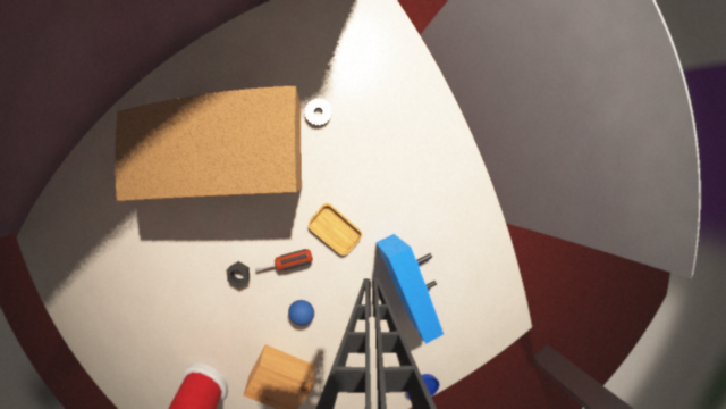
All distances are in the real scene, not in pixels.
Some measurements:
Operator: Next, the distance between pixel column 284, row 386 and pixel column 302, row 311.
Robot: 5.5 inches
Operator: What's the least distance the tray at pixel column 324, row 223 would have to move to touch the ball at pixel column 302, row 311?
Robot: 3.4 inches
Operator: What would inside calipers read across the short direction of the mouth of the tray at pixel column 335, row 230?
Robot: 1.6 inches
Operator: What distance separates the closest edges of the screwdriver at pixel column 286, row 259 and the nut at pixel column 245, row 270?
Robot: 0.4 inches
